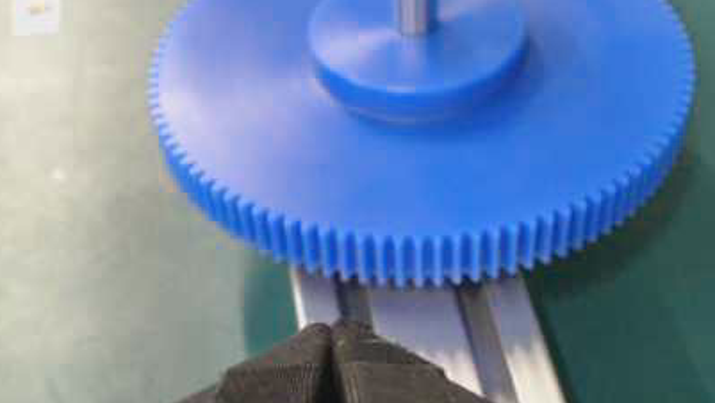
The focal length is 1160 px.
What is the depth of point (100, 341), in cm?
32.8
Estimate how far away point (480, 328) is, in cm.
30.9
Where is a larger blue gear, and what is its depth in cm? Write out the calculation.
Location: (494, 189)
Endpoints: (154, 114), (692, 87)
Size in the image = √((692 − 154)² + (114 − 87)²) = 539 px
Actual size ≈ 14.3 cm
Depth = focal length × actual size / size in the image = 1160 × 14.3 / 539 = 30.8 cm
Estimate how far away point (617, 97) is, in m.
0.304
